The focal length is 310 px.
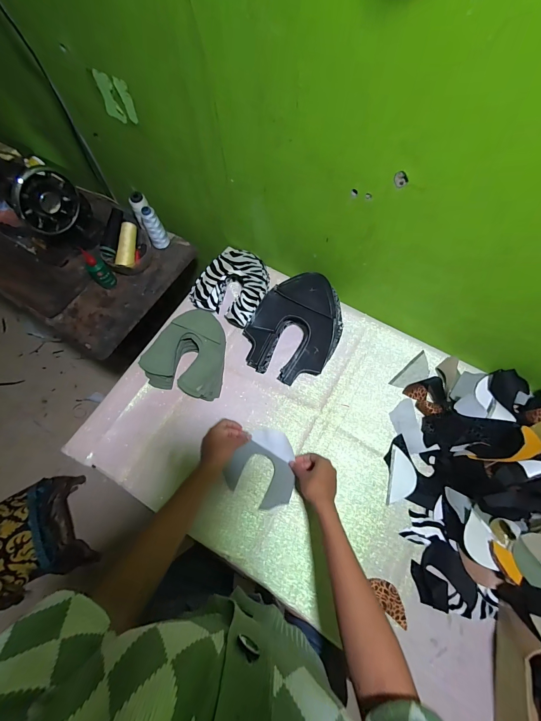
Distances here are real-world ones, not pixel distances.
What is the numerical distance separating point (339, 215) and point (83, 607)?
0.637 m

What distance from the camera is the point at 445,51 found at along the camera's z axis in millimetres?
311

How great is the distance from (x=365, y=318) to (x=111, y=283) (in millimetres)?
645

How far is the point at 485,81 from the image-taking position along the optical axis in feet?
1.026

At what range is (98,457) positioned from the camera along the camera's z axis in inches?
25.21

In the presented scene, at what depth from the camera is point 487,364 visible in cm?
65.5

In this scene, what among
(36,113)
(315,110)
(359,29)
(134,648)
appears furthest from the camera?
(36,113)

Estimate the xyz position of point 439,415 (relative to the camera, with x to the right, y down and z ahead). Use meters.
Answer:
(0.342, 0.111, 0.619)

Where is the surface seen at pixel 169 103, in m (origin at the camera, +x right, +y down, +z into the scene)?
(-0.190, -0.485, 0.578)

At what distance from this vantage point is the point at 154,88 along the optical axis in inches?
22.58

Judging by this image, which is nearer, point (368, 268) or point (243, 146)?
point (243, 146)

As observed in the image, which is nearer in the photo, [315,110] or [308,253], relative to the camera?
[315,110]

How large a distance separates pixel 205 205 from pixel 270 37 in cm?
40.7

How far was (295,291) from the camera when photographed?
66.9cm

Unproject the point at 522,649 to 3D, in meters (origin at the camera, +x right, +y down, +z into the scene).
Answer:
(0.359, 0.413, 0.436)

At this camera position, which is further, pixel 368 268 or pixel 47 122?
pixel 47 122

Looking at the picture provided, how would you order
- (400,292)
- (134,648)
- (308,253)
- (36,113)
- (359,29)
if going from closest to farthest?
(134,648)
(359,29)
(400,292)
(308,253)
(36,113)

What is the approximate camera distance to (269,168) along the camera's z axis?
546mm

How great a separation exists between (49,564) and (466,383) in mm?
1314

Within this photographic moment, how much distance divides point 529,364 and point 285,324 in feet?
1.624

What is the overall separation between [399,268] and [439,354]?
0.245 meters

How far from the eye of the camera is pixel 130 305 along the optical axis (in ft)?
2.516

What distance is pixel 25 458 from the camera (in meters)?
1.482
